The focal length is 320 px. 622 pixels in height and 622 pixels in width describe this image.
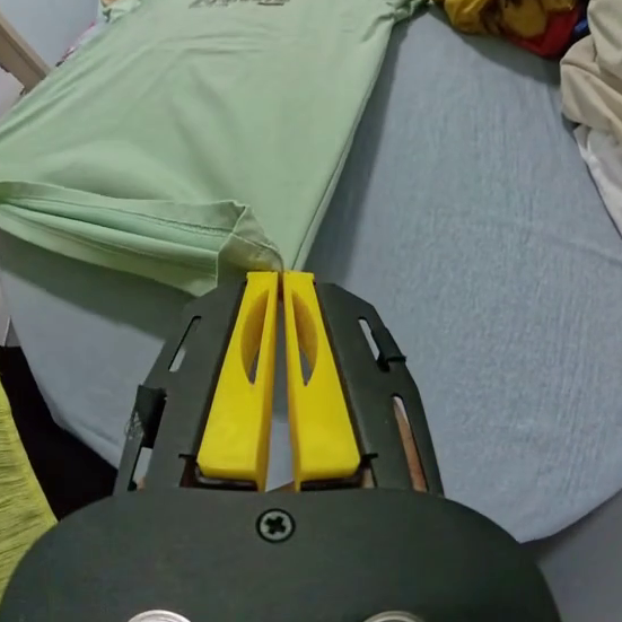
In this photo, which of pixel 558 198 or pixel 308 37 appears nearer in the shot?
pixel 558 198

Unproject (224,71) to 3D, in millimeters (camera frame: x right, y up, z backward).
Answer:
(-128, 368, -390)

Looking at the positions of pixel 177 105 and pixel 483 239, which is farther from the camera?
pixel 177 105

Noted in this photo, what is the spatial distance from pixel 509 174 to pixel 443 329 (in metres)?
0.213

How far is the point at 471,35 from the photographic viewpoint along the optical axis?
1.239 feet

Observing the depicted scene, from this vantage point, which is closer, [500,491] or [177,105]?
[500,491]

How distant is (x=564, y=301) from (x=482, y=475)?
0.201m

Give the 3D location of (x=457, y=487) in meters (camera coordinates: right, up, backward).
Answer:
(0.142, -0.168, -0.262)

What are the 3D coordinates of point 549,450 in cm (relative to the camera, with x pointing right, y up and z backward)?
(24.7, -14.6, -26.0)

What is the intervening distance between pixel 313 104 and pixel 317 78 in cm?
5.6

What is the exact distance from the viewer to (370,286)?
0.308 meters

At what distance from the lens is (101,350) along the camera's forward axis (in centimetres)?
32.1

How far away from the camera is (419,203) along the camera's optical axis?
0.321 m

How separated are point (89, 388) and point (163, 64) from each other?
1.776 feet

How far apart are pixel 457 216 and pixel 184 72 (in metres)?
0.472

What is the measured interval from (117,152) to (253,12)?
0.380m

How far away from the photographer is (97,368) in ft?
1.046

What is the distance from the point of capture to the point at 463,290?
0.984 feet

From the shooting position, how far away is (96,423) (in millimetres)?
313

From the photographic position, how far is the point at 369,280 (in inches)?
12.16

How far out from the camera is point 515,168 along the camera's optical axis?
1.057 ft
